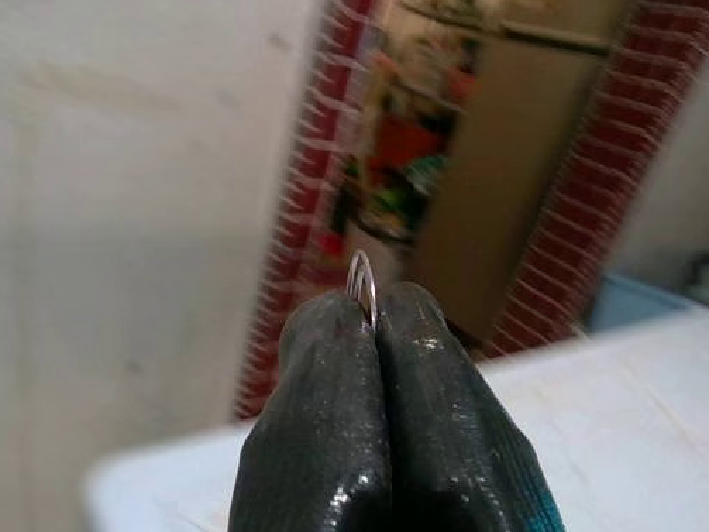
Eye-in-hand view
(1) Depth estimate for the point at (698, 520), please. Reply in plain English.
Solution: The range from the camera to the point at (698, 520) is 0.345 meters.
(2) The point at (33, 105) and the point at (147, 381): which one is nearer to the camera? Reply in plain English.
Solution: Comparing how far the point at (33, 105) and the point at (147, 381) are from the camera, the nearer is the point at (33, 105).
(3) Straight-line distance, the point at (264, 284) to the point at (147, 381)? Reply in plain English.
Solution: The point at (147, 381) lies at a distance from the point at (264, 284) of about 0.216 meters.
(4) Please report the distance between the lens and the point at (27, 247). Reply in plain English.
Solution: The point at (27, 247) lies at roughly 0.602 meters from the camera.
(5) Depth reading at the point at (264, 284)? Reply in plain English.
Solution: Seen from the camera, the point at (264, 284) lies at a depth of 0.800 meters.
